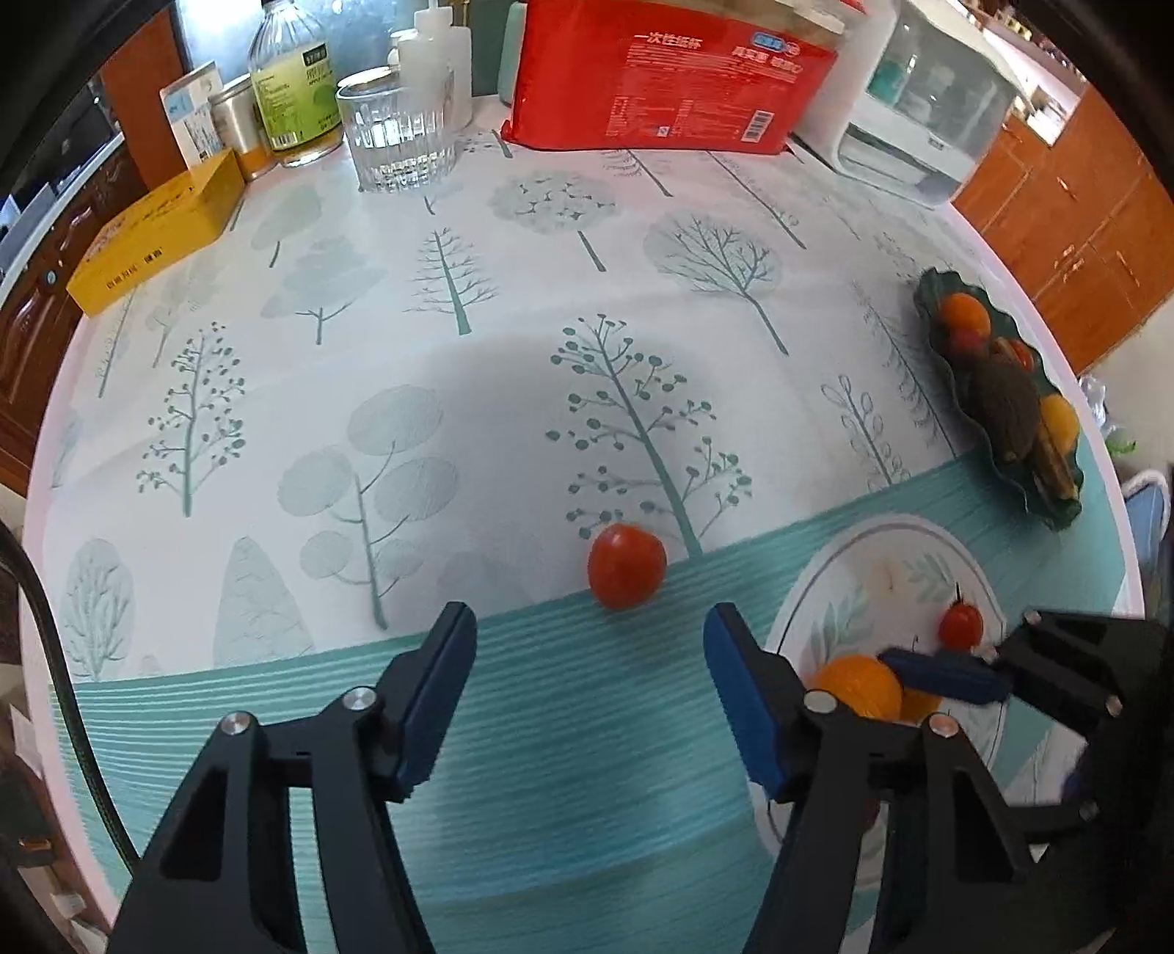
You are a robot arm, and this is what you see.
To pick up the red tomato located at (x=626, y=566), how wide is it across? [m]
Just about 0.029 meters.
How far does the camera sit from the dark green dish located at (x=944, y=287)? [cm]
Its depth is about 26.0 centimeters.
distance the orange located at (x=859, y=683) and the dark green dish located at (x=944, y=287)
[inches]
roughly 13.6 inches
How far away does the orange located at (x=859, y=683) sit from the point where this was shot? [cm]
I'd estimate 13.7 centimeters.
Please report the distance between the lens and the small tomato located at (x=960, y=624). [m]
The camera is 0.163 meters from the small tomato located at (x=960, y=624).
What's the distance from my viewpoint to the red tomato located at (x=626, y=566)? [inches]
Roughly 6.0 inches from the viewpoint.
